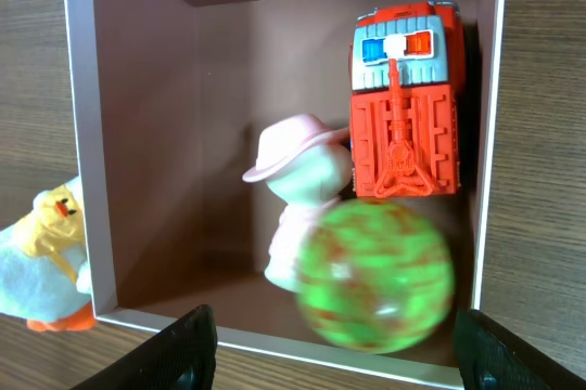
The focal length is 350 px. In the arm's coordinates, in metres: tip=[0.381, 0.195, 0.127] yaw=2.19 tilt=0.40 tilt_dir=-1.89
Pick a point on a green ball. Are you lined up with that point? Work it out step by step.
Green ball: pixel (374, 293)
Where the gripper would land: (374, 266)
Error right in the picture ≈ 0.000 m
Error up in the picture ≈ -0.011 m
Picture right, in the arm's axes = (cos(yaw), sin(yaw)) = (cos(2.19), sin(2.19)) = (-0.580, 0.814)
Picture up, in the arm's axes = (-sin(yaw), cos(yaw)) = (-0.814, -0.580)
Move = error right × picture right + error up × picture up = 0.000 × (-0.580, 0.814) + (-0.011) × (-0.814, -0.580) = (0.009, 0.006) m
New position = tip + move = (0.381, 0.195) + (0.009, 0.006) = (0.390, 0.201) m
Length of the move = √(0.009² + 0.006²) = 0.011 m
Lined up (within 0.02 m)? 0.011 < 0.02, so yes
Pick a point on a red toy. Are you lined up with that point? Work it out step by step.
Red toy: pixel (408, 50)
Where the gripper would land: (374, 266)
Error right in the picture ≈ 0.010 m
Error up in the picture ≈ 0.088 m
Picture right, in the arm's axes = (cos(yaw), sin(yaw)) = (cos(2.19), sin(2.19)) = (-0.580, 0.814)
Picture up, in the arm's axes = (-sin(yaw), cos(yaw)) = (-0.814, -0.580)
Move = error right × picture right + error up × picture up = 0.010 × (-0.580, 0.814) + 0.088 × (-0.814, -0.580) = (-0.077, -0.043) m
New position = tip + move = (0.381, 0.195) + (-0.077, -0.043) = (0.304, 0.152) m
Length of the move = √((-0.077)² + (-0.043)²) = 0.088 m
Lined up (within 0.02 m)? 0.088 ≥ 0.02, so no
